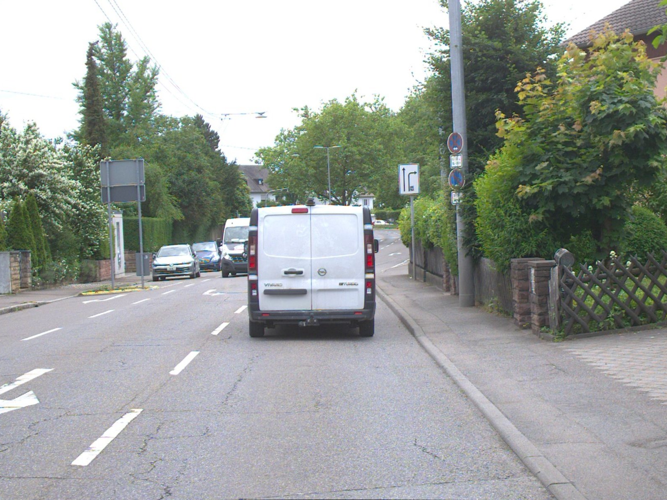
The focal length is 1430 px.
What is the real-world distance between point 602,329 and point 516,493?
30.9 ft

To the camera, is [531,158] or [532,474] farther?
[531,158]

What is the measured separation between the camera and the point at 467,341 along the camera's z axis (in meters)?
19.4

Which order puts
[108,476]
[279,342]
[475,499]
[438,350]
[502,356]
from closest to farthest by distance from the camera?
[475,499]
[108,476]
[502,356]
[438,350]
[279,342]

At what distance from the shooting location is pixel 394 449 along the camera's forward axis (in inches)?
406

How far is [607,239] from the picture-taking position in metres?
22.0

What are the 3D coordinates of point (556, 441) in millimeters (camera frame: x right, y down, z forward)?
(1585, 1354, 10174)

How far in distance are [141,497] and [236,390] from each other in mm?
5720

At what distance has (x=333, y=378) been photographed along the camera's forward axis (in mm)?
15179

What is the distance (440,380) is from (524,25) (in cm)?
1274

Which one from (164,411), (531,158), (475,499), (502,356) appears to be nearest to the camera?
(475,499)

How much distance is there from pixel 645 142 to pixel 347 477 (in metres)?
12.4

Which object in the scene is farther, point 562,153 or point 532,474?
point 562,153

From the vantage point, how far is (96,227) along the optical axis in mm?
53743

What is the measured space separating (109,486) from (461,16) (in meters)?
18.7

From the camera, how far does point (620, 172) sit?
69.3 feet

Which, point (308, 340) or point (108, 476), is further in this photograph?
point (308, 340)

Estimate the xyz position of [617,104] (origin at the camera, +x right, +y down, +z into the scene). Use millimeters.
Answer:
(4057, -2067, 20421)

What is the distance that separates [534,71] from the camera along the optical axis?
26.1m

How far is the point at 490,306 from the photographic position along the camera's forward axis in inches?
1022

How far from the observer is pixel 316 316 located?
1968 cm

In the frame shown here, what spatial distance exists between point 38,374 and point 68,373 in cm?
33

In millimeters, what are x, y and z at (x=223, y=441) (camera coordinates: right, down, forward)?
(-810, 1410, 10559)
